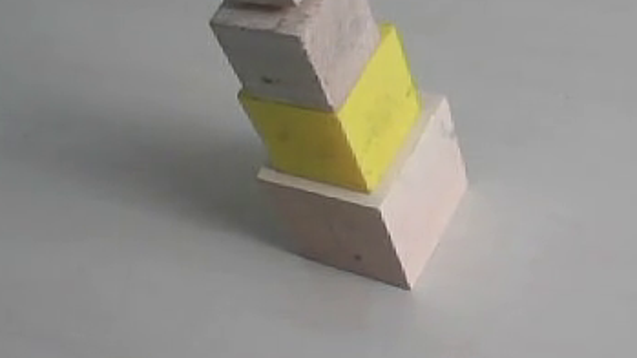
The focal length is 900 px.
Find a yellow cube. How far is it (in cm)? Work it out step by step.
Position in the image: (345, 147)
Edges: (271, 158), (415, 90)
Size in pixels = √((415 − 271)² + (158 − 90)²) = 159 px
Real size ≈ 8.3 cm
Distance from the camera = focal length × real size ÷ size in pixels = 900 × 8.3 ÷ 159 = 47.0 cm
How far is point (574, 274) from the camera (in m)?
0.499
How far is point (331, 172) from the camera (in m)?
0.463
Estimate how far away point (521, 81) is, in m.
0.593
